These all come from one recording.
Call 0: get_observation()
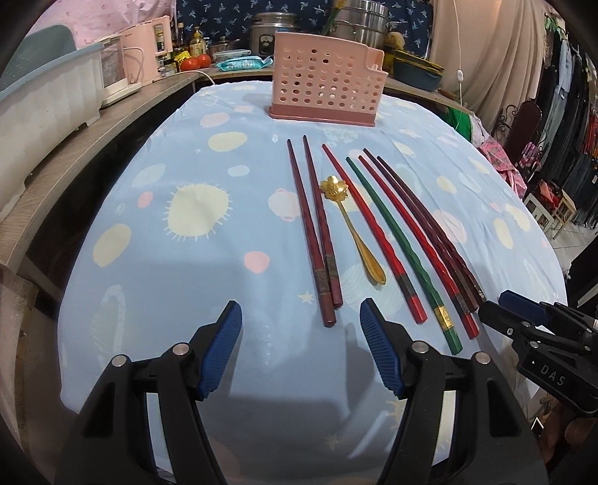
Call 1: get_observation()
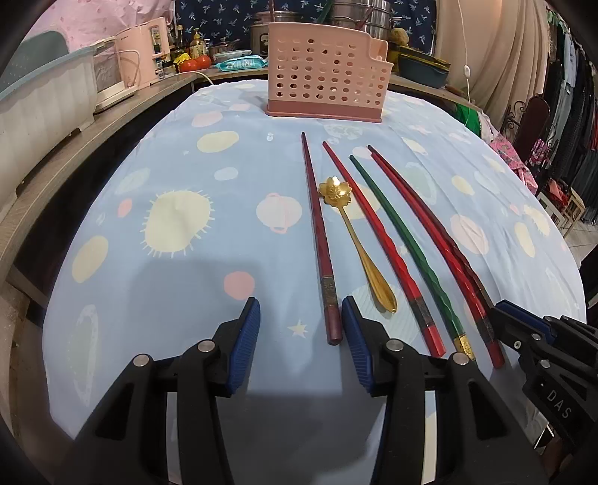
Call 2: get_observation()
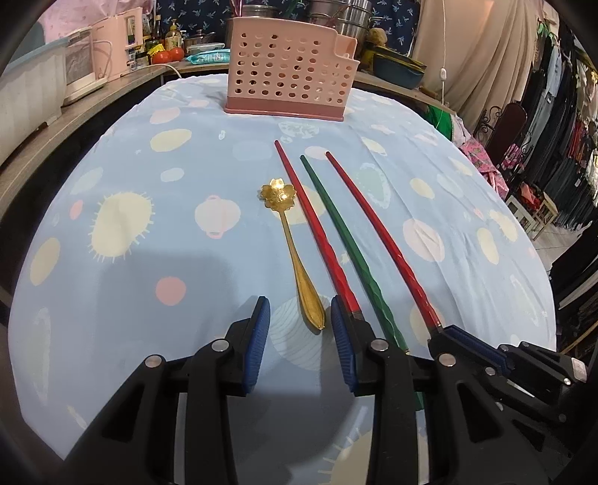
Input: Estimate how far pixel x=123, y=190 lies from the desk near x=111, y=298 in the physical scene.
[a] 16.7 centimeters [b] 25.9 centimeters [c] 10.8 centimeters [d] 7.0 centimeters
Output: c
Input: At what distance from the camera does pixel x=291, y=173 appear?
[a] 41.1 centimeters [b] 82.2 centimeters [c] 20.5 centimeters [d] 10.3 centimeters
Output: c
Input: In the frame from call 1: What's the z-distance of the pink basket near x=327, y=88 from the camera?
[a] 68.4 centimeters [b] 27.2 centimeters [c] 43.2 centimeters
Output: b
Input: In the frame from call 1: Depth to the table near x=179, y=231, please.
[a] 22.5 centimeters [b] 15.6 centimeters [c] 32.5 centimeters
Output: b
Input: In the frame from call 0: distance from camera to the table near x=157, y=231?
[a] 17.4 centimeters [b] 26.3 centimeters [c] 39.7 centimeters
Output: a
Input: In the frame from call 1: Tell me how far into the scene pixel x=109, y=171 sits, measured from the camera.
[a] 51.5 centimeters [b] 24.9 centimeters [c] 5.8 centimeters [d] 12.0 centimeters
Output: b
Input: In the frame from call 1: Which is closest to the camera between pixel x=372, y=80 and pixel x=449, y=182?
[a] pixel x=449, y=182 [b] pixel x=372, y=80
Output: a
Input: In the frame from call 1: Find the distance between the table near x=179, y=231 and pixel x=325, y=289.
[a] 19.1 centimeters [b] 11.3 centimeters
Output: b
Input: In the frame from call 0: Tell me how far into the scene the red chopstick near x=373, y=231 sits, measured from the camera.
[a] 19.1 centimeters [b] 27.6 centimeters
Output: a
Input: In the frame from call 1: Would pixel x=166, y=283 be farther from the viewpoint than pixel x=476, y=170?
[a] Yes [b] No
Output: b
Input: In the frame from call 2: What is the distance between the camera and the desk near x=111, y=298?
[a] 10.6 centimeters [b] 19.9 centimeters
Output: a
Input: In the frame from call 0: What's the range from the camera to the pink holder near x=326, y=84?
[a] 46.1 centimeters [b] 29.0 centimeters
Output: b
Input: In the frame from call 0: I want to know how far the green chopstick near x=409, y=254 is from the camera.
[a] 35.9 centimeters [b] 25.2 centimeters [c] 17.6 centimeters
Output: c
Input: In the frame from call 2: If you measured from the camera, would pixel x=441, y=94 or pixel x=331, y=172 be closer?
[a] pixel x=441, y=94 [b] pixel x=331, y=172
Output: b
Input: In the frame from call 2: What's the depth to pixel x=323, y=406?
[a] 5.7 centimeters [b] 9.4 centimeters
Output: b
